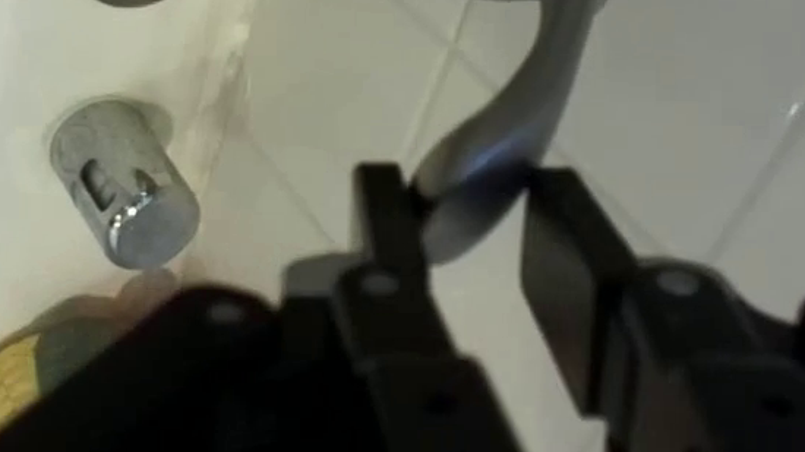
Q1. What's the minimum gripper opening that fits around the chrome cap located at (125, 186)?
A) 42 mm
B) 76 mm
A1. A

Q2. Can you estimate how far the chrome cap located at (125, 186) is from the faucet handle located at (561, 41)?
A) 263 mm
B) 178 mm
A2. A

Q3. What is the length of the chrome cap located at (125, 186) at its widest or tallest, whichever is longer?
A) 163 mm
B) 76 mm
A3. B

